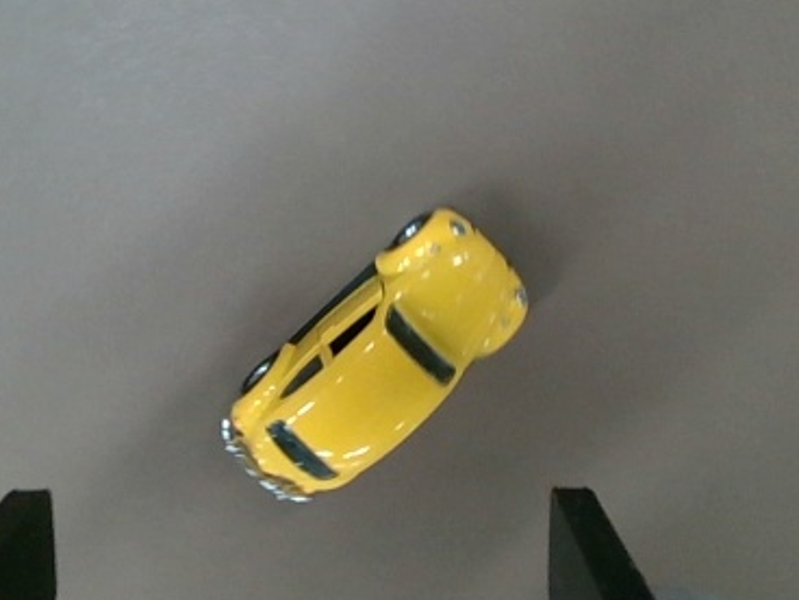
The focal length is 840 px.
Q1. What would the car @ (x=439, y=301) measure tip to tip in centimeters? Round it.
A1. 11 cm.

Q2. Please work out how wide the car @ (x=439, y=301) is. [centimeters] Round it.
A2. 5 cm.

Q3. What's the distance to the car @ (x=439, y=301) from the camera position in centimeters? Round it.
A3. 26 cm.

